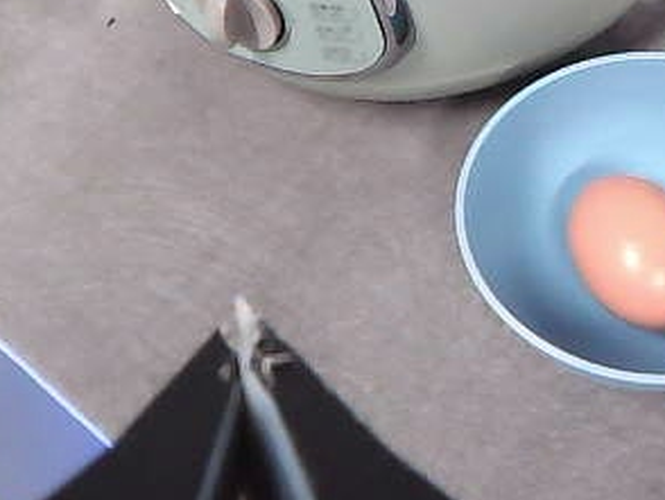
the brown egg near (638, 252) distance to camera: 35.6 cm
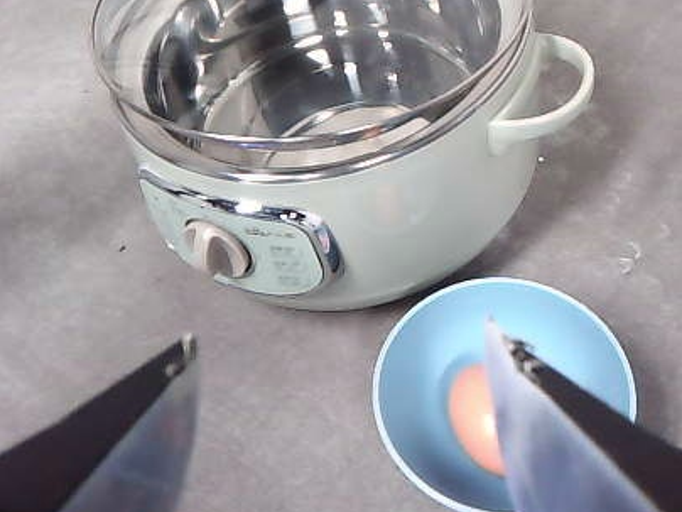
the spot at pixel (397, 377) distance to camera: 38.4 cm
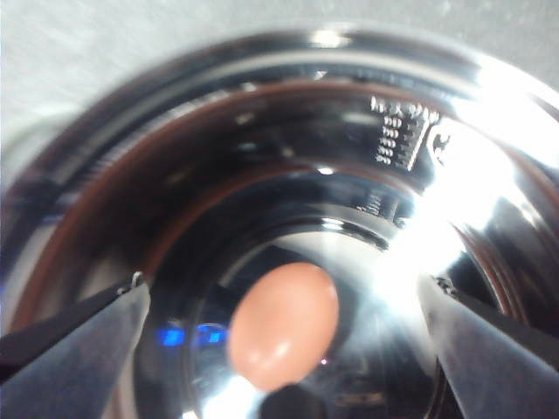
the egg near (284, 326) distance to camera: 15.8 cm
